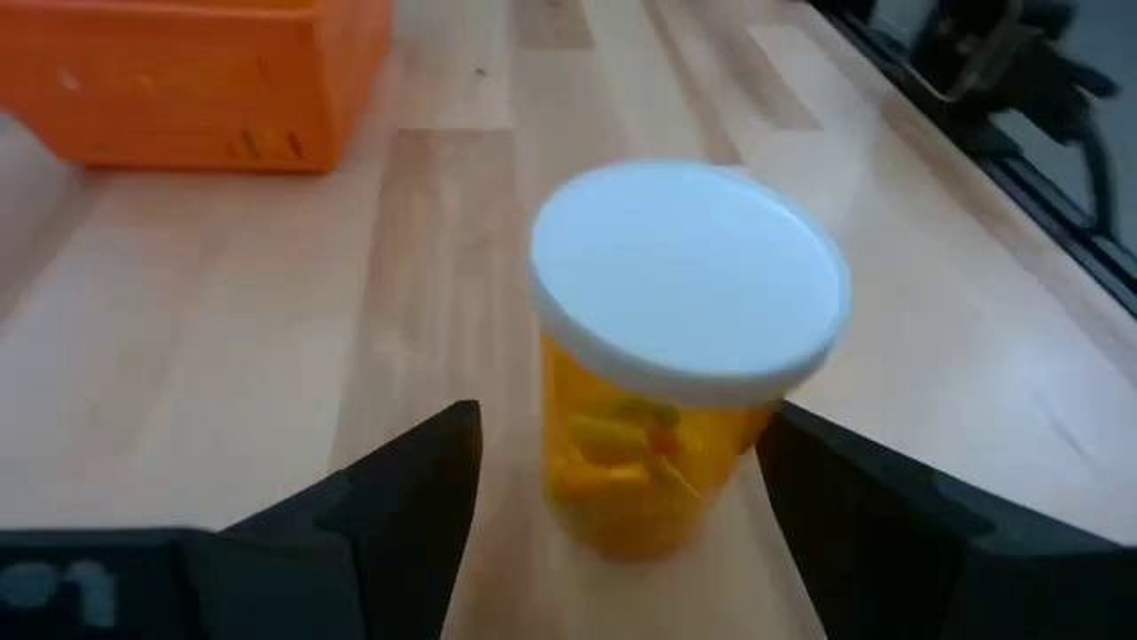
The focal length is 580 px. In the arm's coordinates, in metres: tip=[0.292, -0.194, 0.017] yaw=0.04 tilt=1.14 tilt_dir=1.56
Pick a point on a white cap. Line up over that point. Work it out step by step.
White cap: pixel (688, 272)
Spot straight below the gripper: (626, 428)
Offset right in the image ~ 0.000 m
Offset up in the image ~ -0.007 m, ignoring height (the point only appears above the landing spot because of the viewpoint)
Image right, in the arm's axes = (cos(yaw), sin(yaw)) = (cos(0.04), sin(0.04)) = (0.999, 0.040)
Image up, in the arm's axes = (-sin(yaw), cos(yaw)) = (-0.040, 0.999)
Move = offset right * image right + offset up * image up = 0.000 * (0.999, 0.040) + (-0.007) * (-0.040, 0.999) = (0.000, -0.007) m
Goal = tip + move = (0.292, -0.194) + (0.000, -0.007) = (0.292, -0.201) m
Length of the move = sqrt(0.000**2 + (-0.007)**2) = 0.007 m
Lined up before moving (within 0.02 m)? 0.007 < 0.02, so yes
